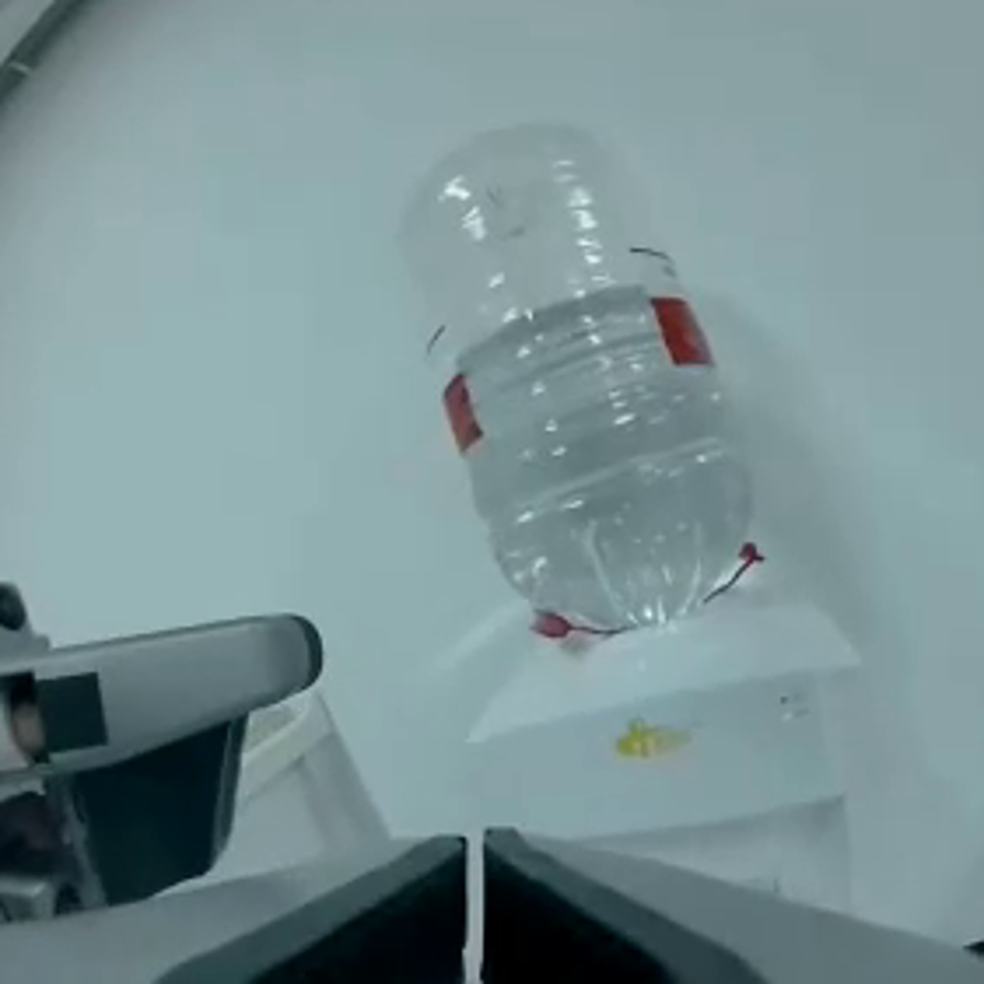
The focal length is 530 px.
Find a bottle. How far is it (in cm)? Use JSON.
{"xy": [586, 404], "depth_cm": 39.4}
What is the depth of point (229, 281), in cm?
78.2
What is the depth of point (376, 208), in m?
0.682
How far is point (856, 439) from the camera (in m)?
0.548
